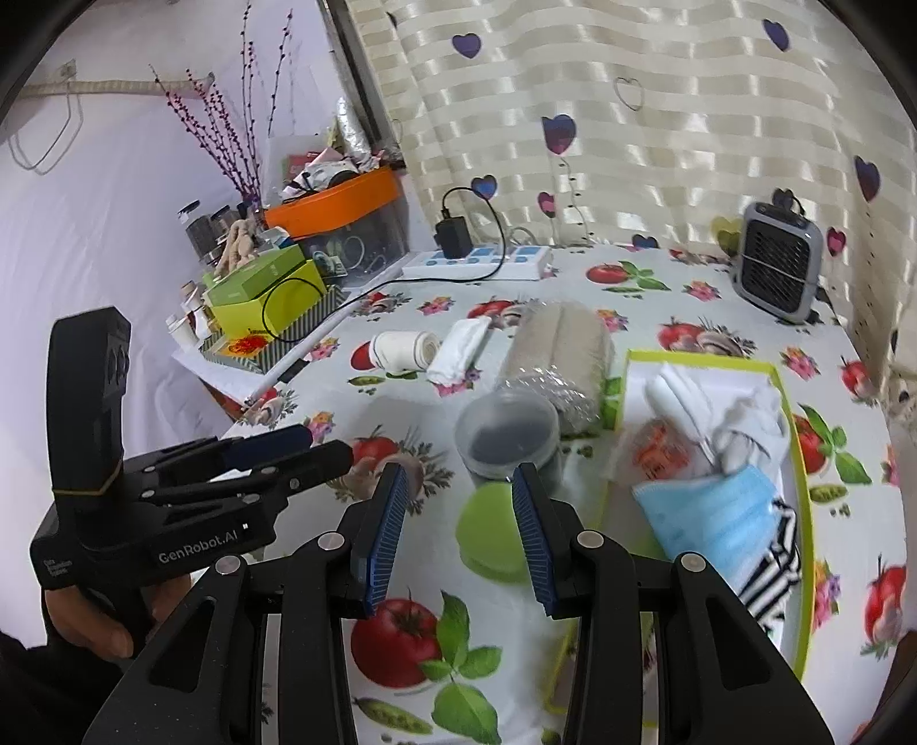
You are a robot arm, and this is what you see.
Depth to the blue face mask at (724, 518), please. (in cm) 12.9 centimeters
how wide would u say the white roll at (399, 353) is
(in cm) 4.6 centimeters
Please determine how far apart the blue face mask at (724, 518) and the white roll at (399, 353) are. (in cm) 32.5 centimeters
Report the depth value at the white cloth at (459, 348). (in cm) 37.4 centimeters
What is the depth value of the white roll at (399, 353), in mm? 370 millimeters
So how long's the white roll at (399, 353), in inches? 3.1 inches
